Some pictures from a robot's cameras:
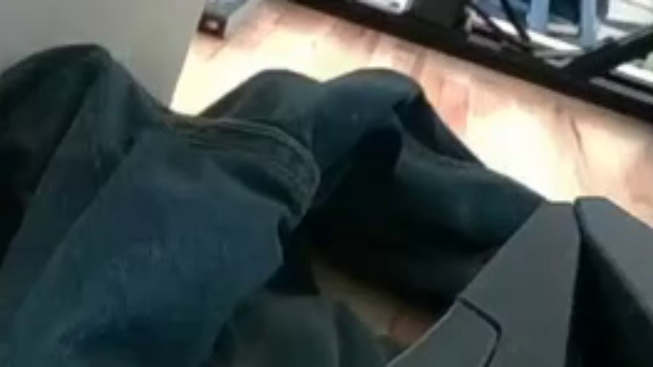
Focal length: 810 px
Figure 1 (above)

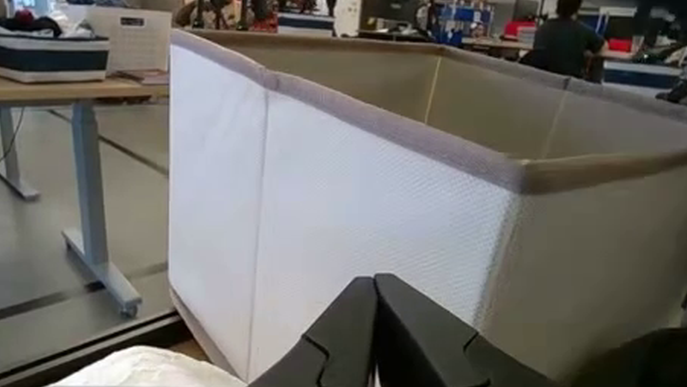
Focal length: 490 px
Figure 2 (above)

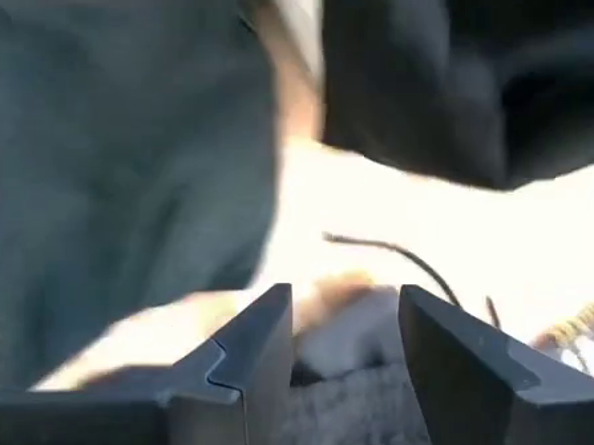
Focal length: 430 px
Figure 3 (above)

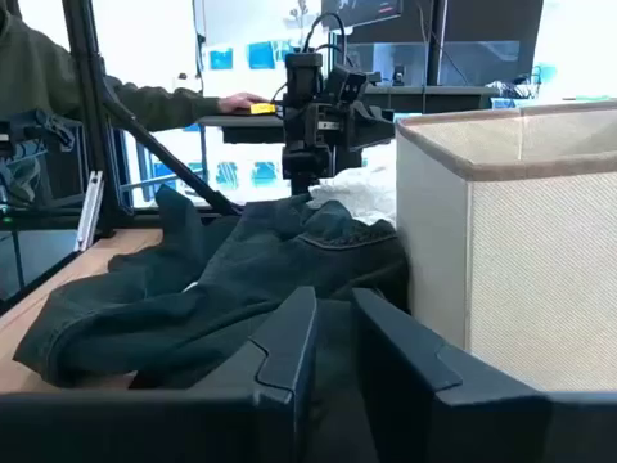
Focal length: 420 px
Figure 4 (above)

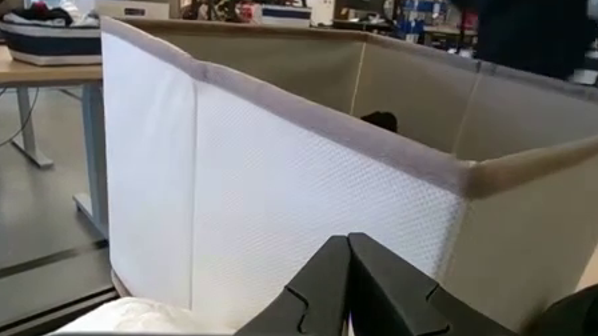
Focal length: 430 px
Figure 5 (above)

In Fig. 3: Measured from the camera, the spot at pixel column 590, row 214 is 336 mm away.
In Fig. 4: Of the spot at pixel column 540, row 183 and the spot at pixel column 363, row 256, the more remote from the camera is the spot at pixel column 363, row 256.
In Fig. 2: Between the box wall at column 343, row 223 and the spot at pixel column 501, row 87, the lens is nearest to the box wall at column 343, row 223.
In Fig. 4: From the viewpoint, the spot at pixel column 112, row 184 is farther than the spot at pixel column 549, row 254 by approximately 493 mm.
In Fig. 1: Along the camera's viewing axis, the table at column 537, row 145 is 665 mm out.
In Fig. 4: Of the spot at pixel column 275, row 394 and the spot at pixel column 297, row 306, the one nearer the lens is the spot at pixel column 275, row 394.
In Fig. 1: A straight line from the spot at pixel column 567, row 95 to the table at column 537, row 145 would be 169 mm long.
